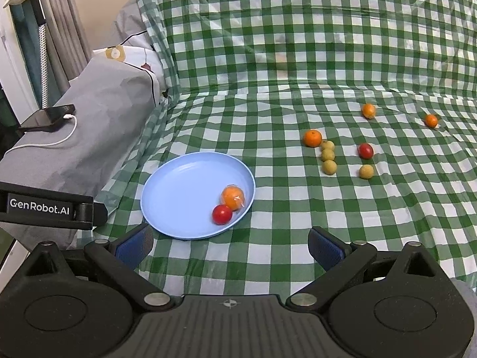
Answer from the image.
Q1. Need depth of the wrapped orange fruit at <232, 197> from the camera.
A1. About 38.8 centimeters

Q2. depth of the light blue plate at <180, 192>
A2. About 44.4 centimeters

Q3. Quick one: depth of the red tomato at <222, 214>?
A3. About 37.6 centimeters

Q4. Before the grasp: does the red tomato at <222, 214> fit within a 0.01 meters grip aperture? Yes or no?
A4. No

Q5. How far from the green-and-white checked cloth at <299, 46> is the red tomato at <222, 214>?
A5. About 55.7 centimeters

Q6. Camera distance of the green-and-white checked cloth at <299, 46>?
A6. About 65.4 centimeters

